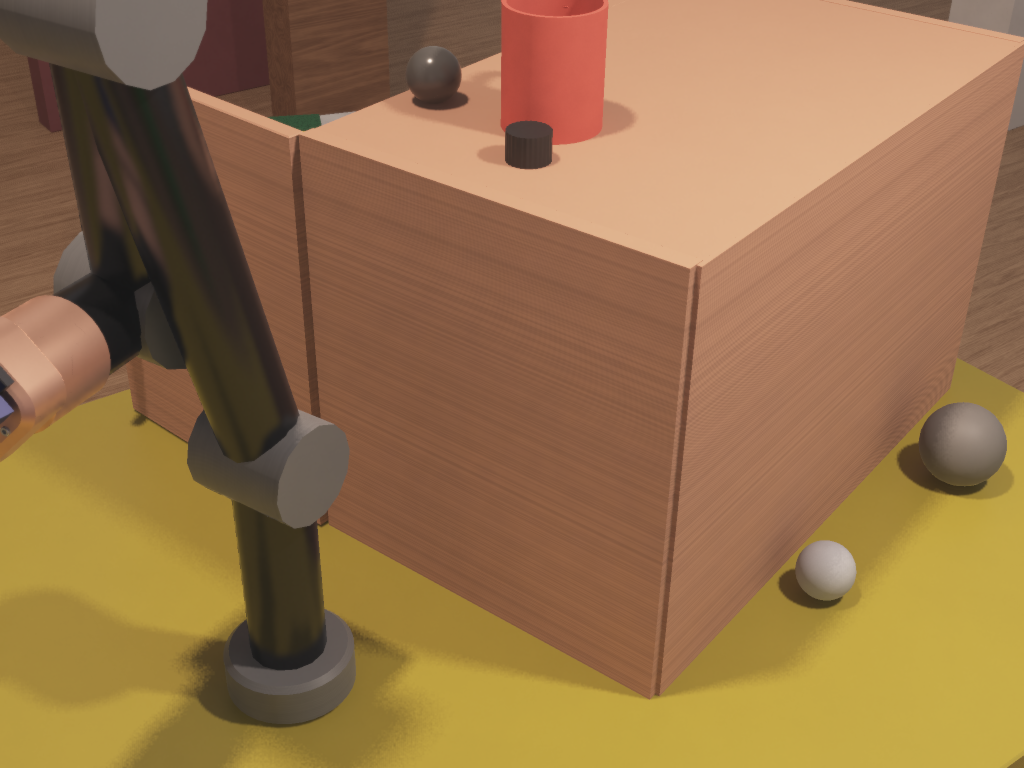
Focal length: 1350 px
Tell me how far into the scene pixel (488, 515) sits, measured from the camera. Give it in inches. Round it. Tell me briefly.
38 in or so.

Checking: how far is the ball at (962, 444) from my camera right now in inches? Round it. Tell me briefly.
43 in, roughly.

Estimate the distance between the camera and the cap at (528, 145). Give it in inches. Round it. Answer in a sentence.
It's 34 in away.

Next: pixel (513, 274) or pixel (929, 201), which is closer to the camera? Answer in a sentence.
The closer one is pixel (513, 274).

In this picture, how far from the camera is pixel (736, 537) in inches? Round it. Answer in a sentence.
Pixel (736, 537) sits about 37 in away.

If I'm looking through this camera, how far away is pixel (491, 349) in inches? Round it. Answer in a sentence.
It's 35 in away.

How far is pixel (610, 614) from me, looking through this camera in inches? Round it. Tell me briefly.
Close to 36 in.

